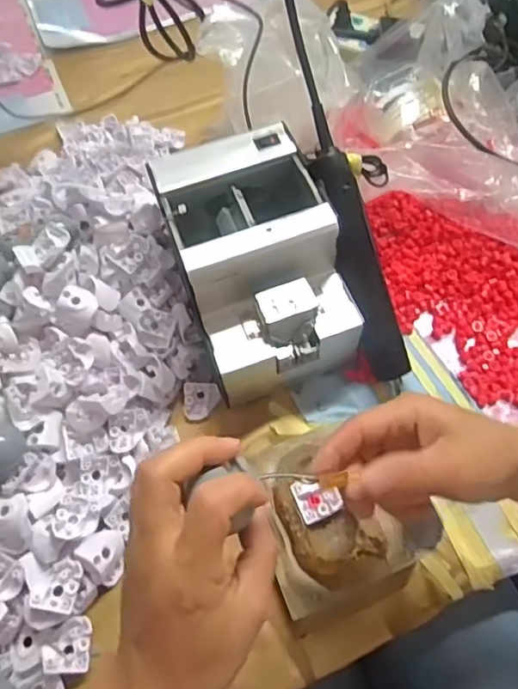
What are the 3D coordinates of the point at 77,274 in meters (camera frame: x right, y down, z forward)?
(-0.158, -0.063, 0.487)

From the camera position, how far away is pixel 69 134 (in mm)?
663

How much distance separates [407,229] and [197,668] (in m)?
0.431

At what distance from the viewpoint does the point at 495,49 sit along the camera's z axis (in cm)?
66.5

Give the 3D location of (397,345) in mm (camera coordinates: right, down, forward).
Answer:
(119, -2, 487)

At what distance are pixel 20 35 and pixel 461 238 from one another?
0.714m

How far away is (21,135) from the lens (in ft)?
2.229

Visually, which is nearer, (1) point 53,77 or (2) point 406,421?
(2) point 406,421

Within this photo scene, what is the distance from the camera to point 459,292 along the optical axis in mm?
545

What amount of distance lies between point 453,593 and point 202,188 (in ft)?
1.247

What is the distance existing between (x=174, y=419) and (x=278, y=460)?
0.106 m

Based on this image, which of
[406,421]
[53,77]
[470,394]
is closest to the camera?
[406,421]

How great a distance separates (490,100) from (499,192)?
15.6 cm

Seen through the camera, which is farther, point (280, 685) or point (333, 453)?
point (280, 685)

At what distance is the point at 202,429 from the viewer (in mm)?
510

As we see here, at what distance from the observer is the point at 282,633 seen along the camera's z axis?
0.444 metres

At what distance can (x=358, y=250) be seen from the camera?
0.467 m

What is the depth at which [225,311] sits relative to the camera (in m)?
0.461

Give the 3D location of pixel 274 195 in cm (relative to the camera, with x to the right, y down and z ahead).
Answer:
(1.4, -13.5, 48.8)

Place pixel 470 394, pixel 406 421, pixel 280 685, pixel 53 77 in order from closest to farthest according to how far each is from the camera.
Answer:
pixel 406 421
pixel 280 685
pixel 470 394
pixel 53 77

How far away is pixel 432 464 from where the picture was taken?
312mm

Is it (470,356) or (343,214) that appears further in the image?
(470,356)

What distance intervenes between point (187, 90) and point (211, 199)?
279 millimetres
